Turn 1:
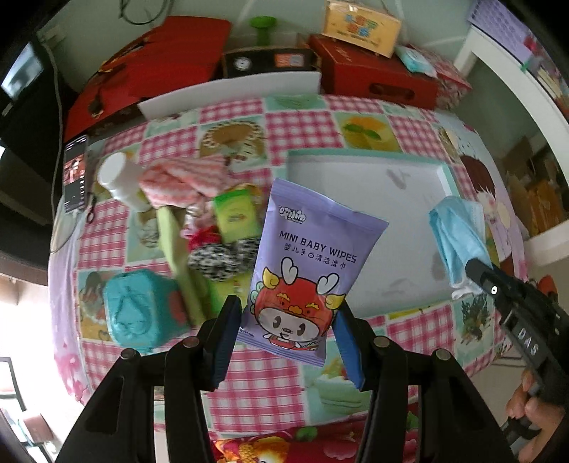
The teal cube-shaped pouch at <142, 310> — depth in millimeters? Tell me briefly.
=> That's 173 mm.
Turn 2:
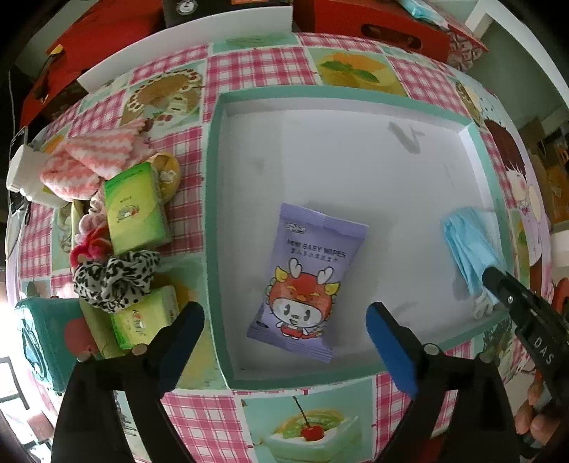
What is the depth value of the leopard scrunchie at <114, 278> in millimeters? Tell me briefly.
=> Roughly 90 mm from the viewpoint.
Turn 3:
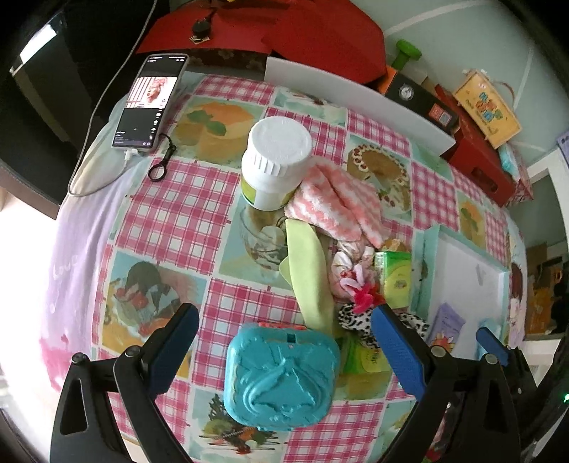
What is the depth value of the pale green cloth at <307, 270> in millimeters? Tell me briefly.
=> Around 216 mm.
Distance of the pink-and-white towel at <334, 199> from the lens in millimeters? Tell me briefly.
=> It's about 211 mm away.
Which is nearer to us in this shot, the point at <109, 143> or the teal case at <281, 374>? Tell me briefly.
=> It looks like the teal case at <281, 374> is nearer.
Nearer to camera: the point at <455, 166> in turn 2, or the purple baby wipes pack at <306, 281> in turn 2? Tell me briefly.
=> Should be the purple baby wipes pack at <306, 281> in turn 2.
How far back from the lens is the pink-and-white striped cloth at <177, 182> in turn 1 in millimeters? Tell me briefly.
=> The camera is 267 mm from the pink-and-white striped cloth at <177, 182> in turn 1.
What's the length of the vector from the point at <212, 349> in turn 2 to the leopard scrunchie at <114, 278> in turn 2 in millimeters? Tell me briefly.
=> approx 97 mm
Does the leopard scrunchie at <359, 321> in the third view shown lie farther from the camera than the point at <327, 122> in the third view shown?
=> no
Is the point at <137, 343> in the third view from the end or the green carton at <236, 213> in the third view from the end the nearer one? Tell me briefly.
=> The point at <137, 343> in the third view from the end is nearer the lens.
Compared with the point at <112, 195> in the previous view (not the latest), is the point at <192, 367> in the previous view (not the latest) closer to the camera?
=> no
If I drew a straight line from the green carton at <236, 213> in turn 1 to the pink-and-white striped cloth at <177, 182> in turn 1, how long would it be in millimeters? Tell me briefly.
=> They're about 104 mm apart.
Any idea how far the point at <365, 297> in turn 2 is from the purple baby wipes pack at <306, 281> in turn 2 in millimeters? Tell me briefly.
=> Roughly 53 mm in a straight line.
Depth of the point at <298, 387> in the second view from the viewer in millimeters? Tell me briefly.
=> It's roughly 120 mm from the lens.
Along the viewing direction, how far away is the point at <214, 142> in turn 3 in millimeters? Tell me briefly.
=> The camera is 248 mm from the point at <214, 142> in turn 3.
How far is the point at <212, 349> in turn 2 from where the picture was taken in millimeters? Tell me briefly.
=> 153 mm.
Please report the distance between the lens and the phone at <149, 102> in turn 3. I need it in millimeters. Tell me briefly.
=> About 210 mm.
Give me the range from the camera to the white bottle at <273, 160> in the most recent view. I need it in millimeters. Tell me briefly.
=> The depth is 148 mm.
